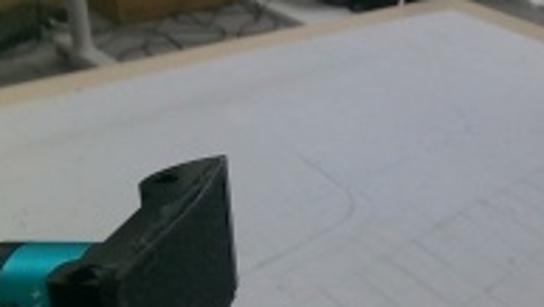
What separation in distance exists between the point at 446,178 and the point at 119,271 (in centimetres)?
31.7

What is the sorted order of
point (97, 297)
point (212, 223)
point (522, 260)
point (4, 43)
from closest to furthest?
point (97, 297) → point (212, 223) → point (522, 260) → point (4, 43)

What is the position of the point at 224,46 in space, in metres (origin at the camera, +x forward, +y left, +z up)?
(0.552, 0.039, 0.093)

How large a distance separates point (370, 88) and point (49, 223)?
10.07 inches

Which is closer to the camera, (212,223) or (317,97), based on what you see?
(212,223)

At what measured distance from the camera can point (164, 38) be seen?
2.32 m

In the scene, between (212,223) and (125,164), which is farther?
(125,164)

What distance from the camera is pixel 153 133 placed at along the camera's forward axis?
0.41 meters

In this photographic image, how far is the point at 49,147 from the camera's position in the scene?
15.46 inches

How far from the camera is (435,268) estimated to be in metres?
0.29

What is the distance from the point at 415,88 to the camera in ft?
1.59

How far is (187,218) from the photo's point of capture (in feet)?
0.28

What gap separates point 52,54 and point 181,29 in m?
0.46

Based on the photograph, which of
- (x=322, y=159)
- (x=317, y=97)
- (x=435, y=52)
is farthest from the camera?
(x=435, y=52)

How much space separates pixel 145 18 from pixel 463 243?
231.1 centimetres

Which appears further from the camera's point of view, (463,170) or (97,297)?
(463,170)

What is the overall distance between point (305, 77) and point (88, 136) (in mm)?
172

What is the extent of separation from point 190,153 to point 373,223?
12.6 cm

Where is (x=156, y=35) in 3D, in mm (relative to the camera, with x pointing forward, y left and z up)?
(2336, 400, 427)

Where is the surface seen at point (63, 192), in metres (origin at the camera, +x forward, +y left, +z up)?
(0.350, 0.107, -0.021)

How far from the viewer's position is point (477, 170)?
14.60 inches

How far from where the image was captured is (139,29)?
2389 mm

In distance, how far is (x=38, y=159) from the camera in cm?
38.2
